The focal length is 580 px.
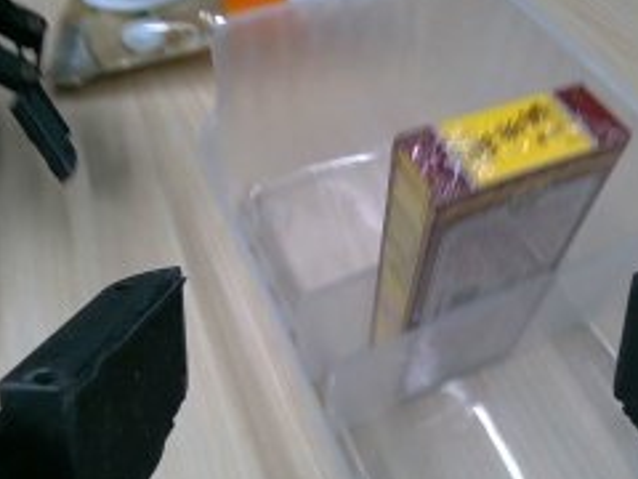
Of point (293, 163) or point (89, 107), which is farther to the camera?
point (89, 107)

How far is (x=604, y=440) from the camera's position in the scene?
8.71 inches

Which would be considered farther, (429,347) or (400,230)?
(429,347)

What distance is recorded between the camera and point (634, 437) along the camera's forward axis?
222 millimetres

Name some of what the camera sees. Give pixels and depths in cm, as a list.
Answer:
- container (315, 86): 27.2 cm
- box (493, 224): 15.1 cm

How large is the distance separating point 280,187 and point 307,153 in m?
0.02

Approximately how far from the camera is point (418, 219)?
0.15 metres

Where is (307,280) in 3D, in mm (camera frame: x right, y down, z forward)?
(-5, 19, 268)

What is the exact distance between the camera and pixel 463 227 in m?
0.15

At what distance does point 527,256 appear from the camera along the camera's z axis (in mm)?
176

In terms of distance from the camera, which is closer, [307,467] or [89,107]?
[307,467]

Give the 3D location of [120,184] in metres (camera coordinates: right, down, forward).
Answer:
(-0.103, -0.028, 0.308)

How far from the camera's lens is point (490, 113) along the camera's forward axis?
150mm

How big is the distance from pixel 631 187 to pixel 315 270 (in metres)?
0.14

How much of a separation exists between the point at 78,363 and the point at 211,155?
0.19 metres

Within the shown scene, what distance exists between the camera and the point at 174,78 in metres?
0.36

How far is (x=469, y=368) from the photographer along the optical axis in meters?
0.24

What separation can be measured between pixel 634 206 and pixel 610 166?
73mm
